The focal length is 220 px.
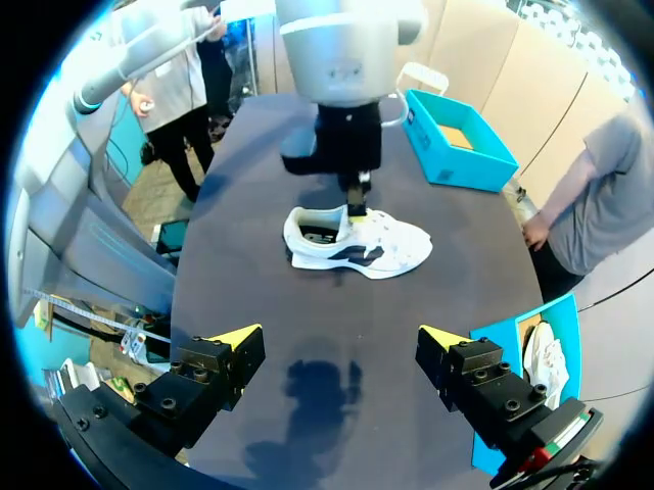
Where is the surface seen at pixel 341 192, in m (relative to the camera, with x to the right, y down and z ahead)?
(0.001, -0.143, 0.511)

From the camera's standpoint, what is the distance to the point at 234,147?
570 millimetres

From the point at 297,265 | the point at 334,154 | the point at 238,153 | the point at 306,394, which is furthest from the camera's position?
the point at 238,153

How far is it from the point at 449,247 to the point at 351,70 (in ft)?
1.48

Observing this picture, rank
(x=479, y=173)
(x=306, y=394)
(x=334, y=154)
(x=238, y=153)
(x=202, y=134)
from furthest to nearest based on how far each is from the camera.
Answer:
(x=202, y=134), (x=238, y=153), (x=479, y=173), (x=306, y=394), (x=334, y=154)

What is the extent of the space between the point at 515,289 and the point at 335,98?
60.6cm

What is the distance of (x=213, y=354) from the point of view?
0.06m

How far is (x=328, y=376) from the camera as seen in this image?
1.106ft

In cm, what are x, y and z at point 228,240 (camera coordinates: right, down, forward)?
(-25.2, -2.4, 43.3)

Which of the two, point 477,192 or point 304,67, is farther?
point 477,192

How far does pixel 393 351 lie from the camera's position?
364mm

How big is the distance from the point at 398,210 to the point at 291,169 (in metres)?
0.34

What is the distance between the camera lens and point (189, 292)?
0.37m

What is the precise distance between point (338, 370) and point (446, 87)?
2.04 m

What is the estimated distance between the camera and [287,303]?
389 mm

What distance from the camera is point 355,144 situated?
0.19 meters

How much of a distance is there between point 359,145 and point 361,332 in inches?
12.35

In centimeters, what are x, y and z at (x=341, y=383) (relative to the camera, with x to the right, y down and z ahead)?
(0.0, 23.7, 33.3)

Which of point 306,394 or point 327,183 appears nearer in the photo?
point 306,394

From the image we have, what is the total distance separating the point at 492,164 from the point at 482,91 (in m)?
2.11

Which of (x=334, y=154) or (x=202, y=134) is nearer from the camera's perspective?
(x=334, y=154)

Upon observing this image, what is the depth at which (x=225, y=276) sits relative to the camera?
1.308 feet

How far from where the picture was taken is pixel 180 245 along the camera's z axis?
845mm
